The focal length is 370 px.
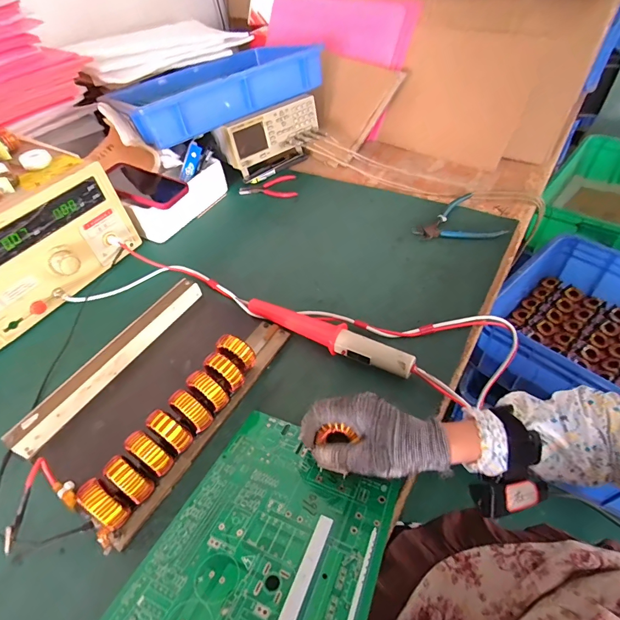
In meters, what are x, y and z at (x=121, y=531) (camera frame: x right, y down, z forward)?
(-0.183, 0.215, 0.357)

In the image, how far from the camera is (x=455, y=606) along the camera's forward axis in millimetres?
397

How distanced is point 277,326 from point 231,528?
25.4 centimetres

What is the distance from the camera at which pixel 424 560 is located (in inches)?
16.94

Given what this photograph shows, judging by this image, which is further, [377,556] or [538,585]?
[538,585]

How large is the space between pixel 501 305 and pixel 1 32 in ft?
3.845

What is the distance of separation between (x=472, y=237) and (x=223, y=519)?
54.2 centimetres

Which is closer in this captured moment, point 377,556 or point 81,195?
point 377,556

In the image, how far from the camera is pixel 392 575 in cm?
42.3

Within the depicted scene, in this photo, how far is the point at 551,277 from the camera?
1032 millimetres

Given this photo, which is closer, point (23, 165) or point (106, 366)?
point (106, 366)

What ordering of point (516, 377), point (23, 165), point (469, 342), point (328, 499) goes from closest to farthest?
point (328, 499) → point (469, 342) → point (23, 165) → point (516, 377)

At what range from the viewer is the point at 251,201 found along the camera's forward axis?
0.758 meters

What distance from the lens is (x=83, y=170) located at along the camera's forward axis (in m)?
0.558

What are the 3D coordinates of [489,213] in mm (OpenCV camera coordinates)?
(323, -174, 662)

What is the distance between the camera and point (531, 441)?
0.338 meters

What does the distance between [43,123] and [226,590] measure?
35.34 inches

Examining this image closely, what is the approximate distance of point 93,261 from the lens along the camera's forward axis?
61.2 centimetres

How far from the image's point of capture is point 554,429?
33.5 centimetres

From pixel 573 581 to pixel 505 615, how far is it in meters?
0.078

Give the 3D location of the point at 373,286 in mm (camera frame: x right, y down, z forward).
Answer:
(99, -36, 570)

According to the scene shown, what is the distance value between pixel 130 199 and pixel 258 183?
10.30 inches

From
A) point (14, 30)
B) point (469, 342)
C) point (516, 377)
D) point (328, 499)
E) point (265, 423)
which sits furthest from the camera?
point (516, 377)
